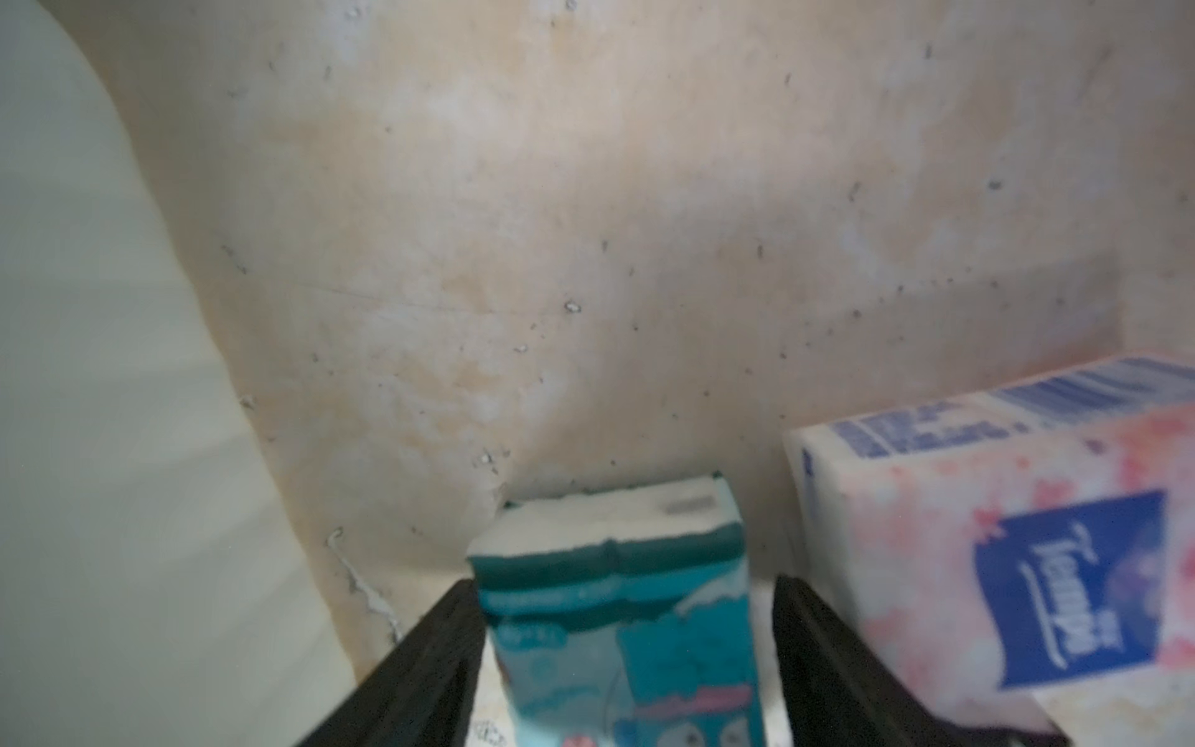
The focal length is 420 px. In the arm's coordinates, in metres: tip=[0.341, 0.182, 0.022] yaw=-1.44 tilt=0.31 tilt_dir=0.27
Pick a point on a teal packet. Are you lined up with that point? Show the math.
Teal packet: at (613, 607)
Going straight down, the gripper lands at: (613, 604)
Gap right in the picture ≈ 0.001 m
Gap up in the picture ≈ 0.012 m
Picture right, in the arm's axes = (cos(yaw), sin(yaw)) = (cos(-1.44), sin(-1.44)) = (0.130, -0.991)
Picture up, in the arm's axes = (-sin(yaw), cos(yaw)) = (0.991, 0.130)
Move = gap right * picture right + gap up * picture up = 0.001 * (0.130, -0.991) + 0.012 * (0.991, 0.130) = (0.012, 0.001) m
New position = tip + move = (0.341, 0.182) + (0.012, 0.001) = (0.353, 0.183) m
Length of the move = sqrt(0.012^2 + 0.001^2) = 0.012 m
Lined up (within 0.02 m)? 0.012 < 0.02, so yes
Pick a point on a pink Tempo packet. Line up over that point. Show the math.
Pink Tempo packet: at (1001, 550)
Going straight down, the gripper lands at: (613, 604)
Gap right in the picture ≈ 0.067 m
Gap up in the picture ≈ 0.025 m
Picture right, in the arm's axes = (cos(yaw), sin(yaw)) = (cos(-1.44), sin(-1.44)) = (0.130, -0.991)
Picture up, in the arm's axes = (-sin(yaw), cos(yaw)) = (0.991, 0.130)
Move = gap right * picture right + gap up * picture up = 0.067 * (0.130, -0.991) + 0.025 * (0.991, 0.130) = (0.033, -0.063) m
New position = tip + move = (0.341, 0.182) + (0.033, -0.063) = (0.374, 0.119) m
Length of the move = sqrt(0.033^2 + (-0.063)^2) = 0.071 m
Lined up to begin with (within 0.02 m)? 0.071 >= 0.02, so no
